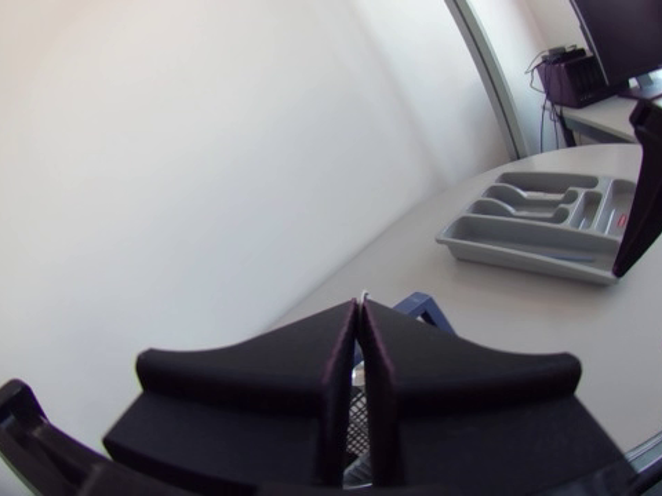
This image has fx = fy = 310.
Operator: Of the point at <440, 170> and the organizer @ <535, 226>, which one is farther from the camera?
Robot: point at <440, 170>
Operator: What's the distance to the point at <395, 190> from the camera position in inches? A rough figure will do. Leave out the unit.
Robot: 35
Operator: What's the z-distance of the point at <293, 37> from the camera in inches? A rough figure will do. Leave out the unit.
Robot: 27
